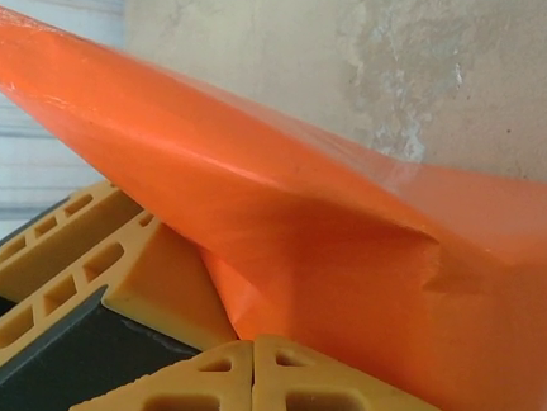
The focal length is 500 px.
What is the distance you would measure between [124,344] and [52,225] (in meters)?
0.07

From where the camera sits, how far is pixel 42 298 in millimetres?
113

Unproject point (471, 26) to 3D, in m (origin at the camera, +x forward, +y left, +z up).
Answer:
(0.237, -0.095, 0.086)

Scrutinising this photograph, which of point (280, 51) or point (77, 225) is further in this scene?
point (280, 51)

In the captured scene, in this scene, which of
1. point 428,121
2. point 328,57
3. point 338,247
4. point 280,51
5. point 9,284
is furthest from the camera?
point 280,51

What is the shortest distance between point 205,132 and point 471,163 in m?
0.20

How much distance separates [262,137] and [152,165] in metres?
0.02

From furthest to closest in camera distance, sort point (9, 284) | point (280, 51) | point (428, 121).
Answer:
point (280, 51) > point (428, 121) > point (9, 284)

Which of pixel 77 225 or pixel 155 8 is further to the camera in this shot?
pixel 155 8

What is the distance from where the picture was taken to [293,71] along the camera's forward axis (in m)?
0.36

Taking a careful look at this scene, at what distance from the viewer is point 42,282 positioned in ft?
0.48

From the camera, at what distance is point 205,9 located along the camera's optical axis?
0.47 m

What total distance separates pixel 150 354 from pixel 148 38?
572 millimetres

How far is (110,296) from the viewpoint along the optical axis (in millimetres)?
99

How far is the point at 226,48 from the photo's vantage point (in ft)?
1.45

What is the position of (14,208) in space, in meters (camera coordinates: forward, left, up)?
(0.680, 0.361, -0.004)

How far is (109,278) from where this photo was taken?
0.11 meters

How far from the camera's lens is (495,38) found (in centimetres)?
22.6

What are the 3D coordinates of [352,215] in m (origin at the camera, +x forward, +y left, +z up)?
(0.076, -0.012, -0.001)

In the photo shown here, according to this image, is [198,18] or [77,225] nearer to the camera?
[77,225]

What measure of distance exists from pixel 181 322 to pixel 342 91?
237 millimetres

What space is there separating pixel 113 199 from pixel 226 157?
87mm

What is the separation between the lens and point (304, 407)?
74mm
